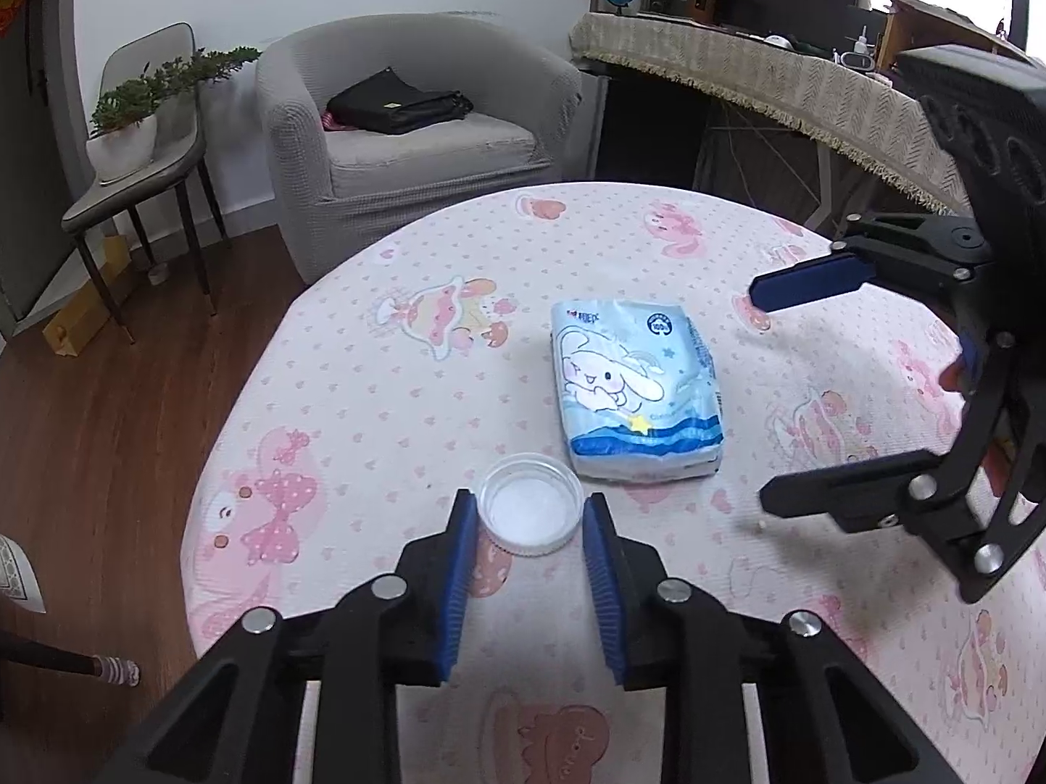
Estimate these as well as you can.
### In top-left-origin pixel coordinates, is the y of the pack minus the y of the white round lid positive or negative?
Negative

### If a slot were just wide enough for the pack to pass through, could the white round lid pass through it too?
Yes

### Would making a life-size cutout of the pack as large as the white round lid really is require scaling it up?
No

